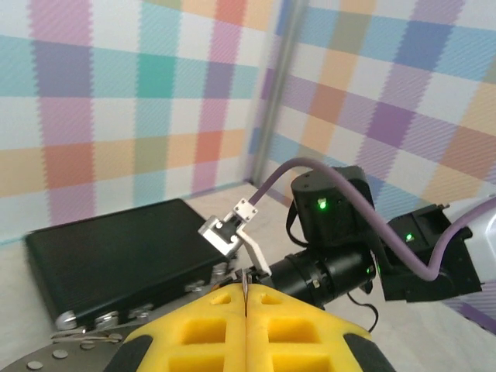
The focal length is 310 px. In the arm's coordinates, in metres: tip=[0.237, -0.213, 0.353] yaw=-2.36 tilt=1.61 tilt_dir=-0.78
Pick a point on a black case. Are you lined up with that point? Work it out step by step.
Black case: at (101, 267)
Where the gripper would land if lowered straight down: below the image
Error right in the image ≈ -0.162 m
Error up in the image ≈ 0.291 m
Image right, in the arm's axes = (cos(yaw), sin(yaw)) = (cos(-2.36), sin(-2.36)) = (-0.710, -0.704)
Image up, in the arm's axes = (-sin(yaw), cos(yaw)) = (0.704, -0.710)
Move = error right × image right + error up × image up = -0.162 × (-0.710, -0.704) + 0.291 × (0.704, -0.710) = (0.320, -0.093) m
New position = tip + move = (0.237, -0.213) + (0.320, -0.093) = (0.557, -0.306) m
Distance to move = √(0.320² + (-0.093)²) = 0.333 m
Lined up (within 0.02 m)? 0.333 ≥ 0.02, so no
